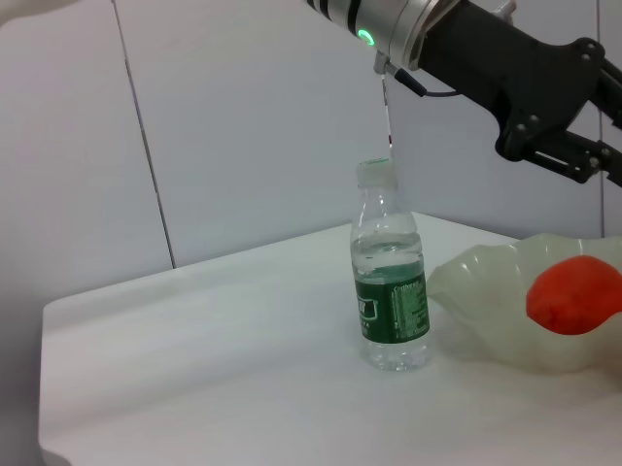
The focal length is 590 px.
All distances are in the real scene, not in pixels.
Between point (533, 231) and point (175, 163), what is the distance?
1.692 feet

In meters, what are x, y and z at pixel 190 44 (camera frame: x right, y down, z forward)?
(-0.183, -0.274, 0.852)

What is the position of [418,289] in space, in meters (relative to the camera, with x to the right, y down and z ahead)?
(0.083, 0.045, 0.483)

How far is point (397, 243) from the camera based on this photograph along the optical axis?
0.47 meters

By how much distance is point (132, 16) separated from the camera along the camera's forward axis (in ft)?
2.67

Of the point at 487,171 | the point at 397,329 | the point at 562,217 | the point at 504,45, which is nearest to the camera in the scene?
the point at 504,45

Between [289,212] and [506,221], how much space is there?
1.118ft

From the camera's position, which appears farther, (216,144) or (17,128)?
(216,144)

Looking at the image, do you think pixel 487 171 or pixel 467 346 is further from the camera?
pixel 487 171

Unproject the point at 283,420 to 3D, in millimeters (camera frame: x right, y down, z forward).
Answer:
(-26, 143, 452)

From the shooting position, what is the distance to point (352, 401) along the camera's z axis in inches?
18.28

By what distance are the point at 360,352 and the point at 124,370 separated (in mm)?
231

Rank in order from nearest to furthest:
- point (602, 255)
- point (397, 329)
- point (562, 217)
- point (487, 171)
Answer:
point (397, 329) < point (602, 255) < point (562, 217) < point (487, 171)

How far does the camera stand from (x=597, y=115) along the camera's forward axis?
665 mm

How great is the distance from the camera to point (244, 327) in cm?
63.5

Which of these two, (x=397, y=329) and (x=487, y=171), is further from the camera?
(x=487, y=171)

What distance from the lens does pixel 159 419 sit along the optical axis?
1.572 ft

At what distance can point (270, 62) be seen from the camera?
90.8 centimetres

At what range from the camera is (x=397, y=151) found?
3.357ft

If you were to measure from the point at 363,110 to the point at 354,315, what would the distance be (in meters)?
0.47

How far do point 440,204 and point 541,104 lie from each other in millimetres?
600

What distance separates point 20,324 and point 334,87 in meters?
0.59

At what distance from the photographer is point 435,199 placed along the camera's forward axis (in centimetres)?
96.5
